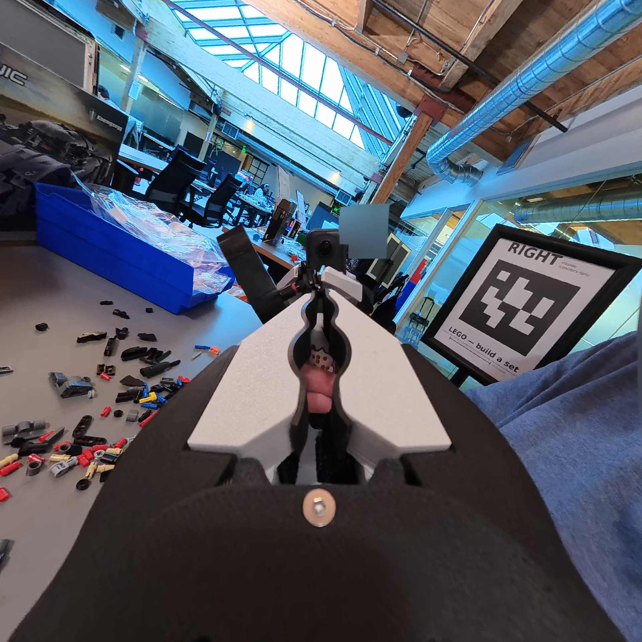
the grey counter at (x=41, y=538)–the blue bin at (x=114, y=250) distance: 0.4 m
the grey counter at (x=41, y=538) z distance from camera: 0.2 m
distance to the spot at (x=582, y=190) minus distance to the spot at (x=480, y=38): 0.6 m
